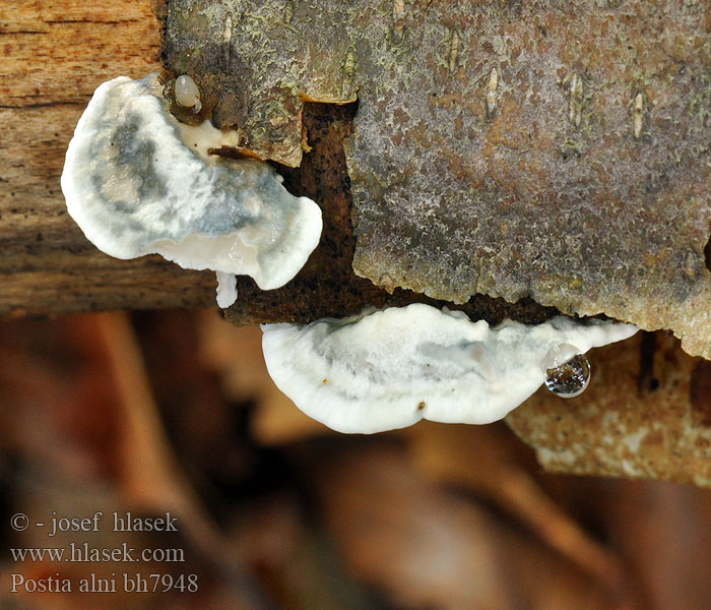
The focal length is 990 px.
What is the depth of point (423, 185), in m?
0.080
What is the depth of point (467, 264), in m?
0.081
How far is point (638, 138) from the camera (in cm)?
7.8
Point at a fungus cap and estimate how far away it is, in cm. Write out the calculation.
Position in the image: (421, 365)
Edges: (271, 374), (634, 331)
Size in the image = √((634 − 271)² + (374 − 331)²) = 366 px
Real size ≈ 3.0 cm
Depth = focal length × real size / size in the image = 990 × 3.0 / 366 = 8.1 cm
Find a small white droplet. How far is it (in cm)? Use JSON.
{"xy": [569, 377], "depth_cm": 8.6}
